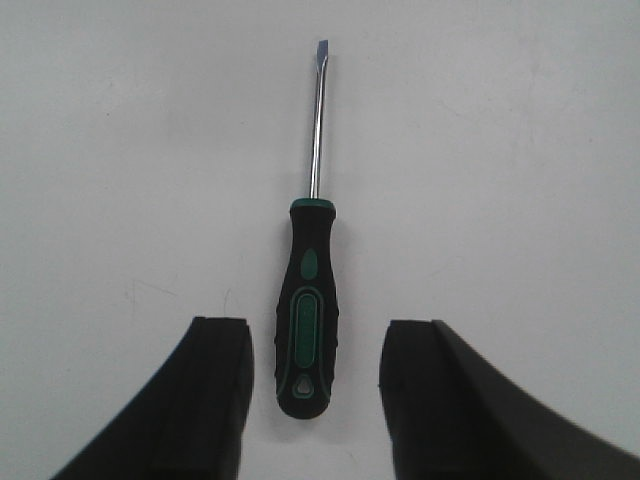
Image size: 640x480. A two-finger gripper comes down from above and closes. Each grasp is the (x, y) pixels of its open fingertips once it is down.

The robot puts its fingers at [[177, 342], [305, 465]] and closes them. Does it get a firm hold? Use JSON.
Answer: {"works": false, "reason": "misses"}

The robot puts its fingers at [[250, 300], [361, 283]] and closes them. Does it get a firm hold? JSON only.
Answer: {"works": true}

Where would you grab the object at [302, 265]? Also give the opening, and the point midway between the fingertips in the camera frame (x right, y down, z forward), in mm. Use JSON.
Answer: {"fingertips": [[258, 305], [358, 306]], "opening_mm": 53, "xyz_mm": [-7, 43, 263]}

